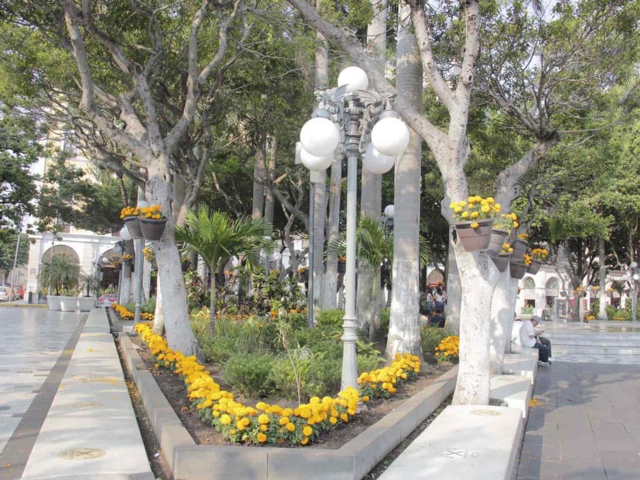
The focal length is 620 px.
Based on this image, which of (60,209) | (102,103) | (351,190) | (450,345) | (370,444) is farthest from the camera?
(60,209)

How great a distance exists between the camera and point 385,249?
504 inches

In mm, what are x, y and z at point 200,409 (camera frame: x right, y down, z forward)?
(-1186, 1675, 6124)

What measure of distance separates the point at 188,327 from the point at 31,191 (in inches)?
888

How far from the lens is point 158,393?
273 inches

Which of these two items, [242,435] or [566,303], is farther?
[566,303]

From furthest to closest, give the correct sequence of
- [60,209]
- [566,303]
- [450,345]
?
[566,303] > [60,209] > [450,345]

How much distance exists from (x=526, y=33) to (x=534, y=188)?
626 cm

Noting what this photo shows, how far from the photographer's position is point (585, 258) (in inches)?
1543

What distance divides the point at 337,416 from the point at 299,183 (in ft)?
56.8

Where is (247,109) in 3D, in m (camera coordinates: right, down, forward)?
(-2.05, -3.72, 17.59)

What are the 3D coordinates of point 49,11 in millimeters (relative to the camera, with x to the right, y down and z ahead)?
(-4620, -3902, 10588)

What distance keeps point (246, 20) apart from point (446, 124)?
5.99 metres

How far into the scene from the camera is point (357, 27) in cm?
1236

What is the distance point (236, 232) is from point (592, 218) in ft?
80.1

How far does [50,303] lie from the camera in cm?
3236

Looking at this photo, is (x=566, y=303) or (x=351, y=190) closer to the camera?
(x=351, y=190)

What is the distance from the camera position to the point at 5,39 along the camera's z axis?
1332 cm

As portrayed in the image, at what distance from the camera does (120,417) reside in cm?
630

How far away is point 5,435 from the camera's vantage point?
20.1 ft

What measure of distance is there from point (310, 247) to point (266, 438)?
987 cm

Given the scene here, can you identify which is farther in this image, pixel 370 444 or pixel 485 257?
pixel 485 257

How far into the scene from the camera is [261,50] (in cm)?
1453
